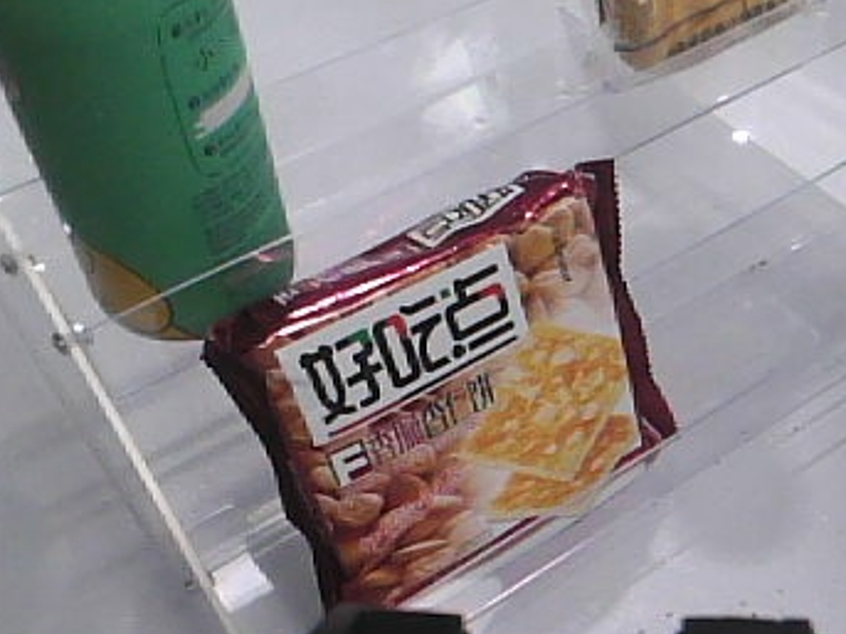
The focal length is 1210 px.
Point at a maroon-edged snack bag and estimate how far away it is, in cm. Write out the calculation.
Location: (445, 395)
Opposite edges: (277, 477), (630, 301)
Apparent span = √((630 - 277)² + (477 - 301)²) = 394 px
Actual span ≈ 13.6 cm
Distance from the camera = focal length · actual span / apparent span = 1210 · 13.6 / 394 = 41.8 cm
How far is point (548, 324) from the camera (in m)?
0.400
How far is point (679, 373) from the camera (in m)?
0.509
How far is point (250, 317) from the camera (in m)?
0.365
